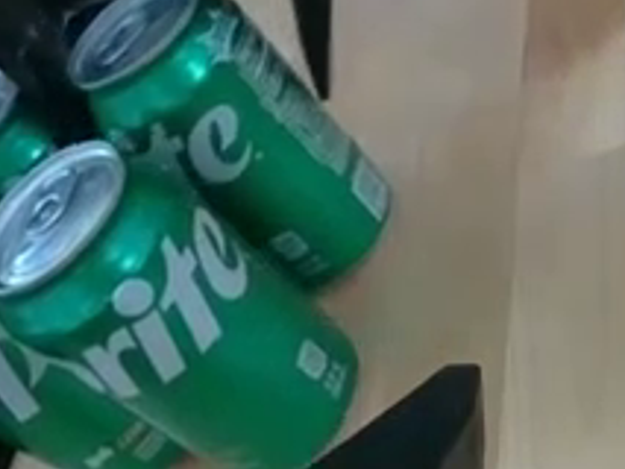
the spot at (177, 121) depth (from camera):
33.1 centimeters
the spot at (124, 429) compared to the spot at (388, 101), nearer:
the spot at (124, 429)
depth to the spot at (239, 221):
35.8 centimeters
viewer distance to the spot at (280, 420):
32.1 centimeters
